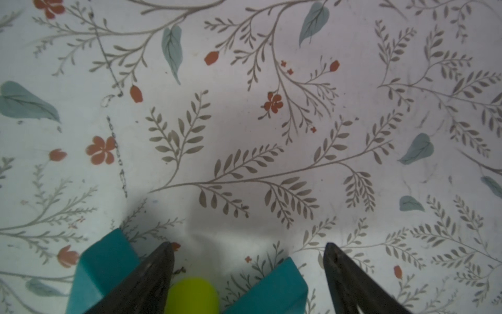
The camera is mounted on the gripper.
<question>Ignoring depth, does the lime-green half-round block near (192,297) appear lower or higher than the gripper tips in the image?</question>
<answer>lower</answer>
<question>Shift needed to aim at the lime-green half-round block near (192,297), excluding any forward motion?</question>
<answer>3.2cm to the left, 2.4cm down</answer>
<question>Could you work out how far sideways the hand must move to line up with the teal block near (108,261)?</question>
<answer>7.0cm to the left</answer>
